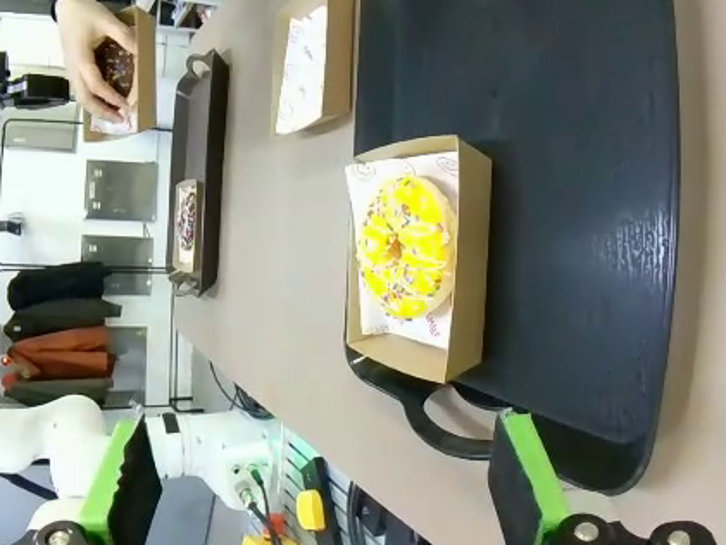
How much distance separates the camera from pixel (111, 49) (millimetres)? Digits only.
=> 618
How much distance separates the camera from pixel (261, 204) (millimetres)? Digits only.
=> 763
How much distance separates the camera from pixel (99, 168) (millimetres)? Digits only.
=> 4234
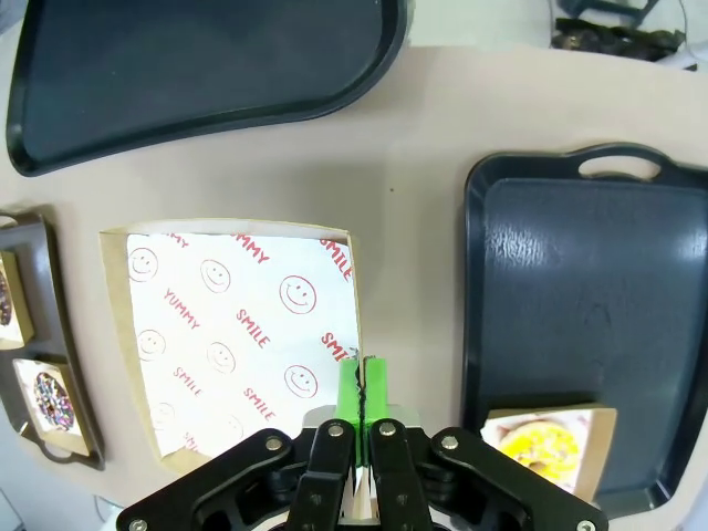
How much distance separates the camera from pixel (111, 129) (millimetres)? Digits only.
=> 371
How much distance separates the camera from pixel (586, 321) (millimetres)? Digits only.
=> 325
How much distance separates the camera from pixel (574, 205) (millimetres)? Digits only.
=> 308
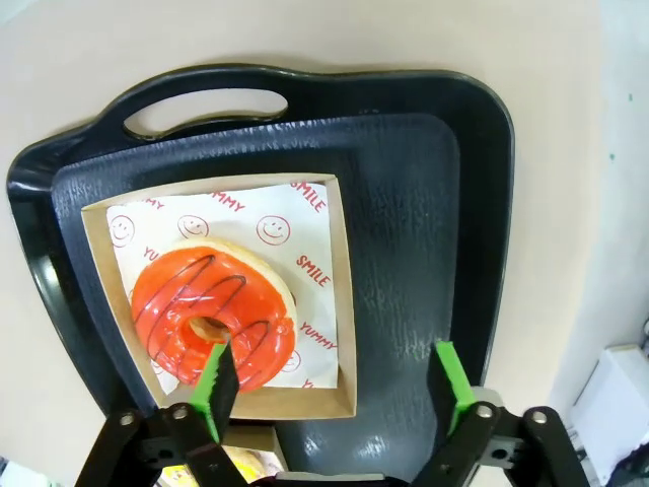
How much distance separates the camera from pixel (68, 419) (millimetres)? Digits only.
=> 307
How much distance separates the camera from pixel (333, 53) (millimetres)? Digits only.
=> 158
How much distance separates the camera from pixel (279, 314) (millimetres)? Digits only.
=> 183
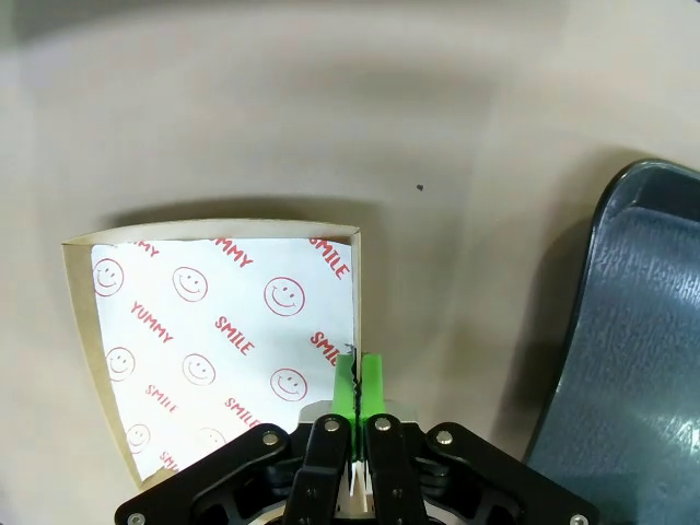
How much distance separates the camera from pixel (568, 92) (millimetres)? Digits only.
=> 133
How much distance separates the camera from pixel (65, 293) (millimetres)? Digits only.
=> 179
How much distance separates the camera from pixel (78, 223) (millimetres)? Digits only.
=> 167
